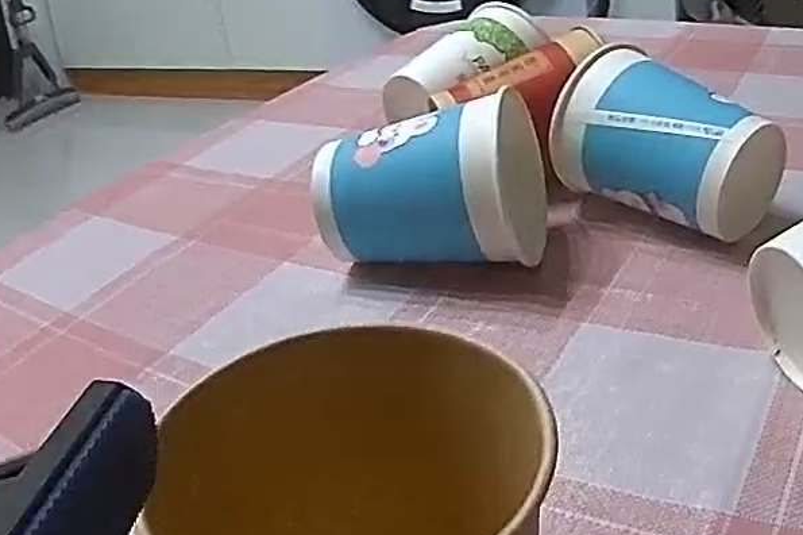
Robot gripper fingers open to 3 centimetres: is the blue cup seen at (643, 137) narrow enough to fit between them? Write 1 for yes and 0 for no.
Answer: 0
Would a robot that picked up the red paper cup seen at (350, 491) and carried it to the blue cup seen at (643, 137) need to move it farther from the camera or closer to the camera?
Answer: Farther
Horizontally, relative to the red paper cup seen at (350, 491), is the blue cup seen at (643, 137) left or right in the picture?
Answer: Right
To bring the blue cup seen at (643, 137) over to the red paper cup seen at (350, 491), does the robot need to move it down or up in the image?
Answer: Down
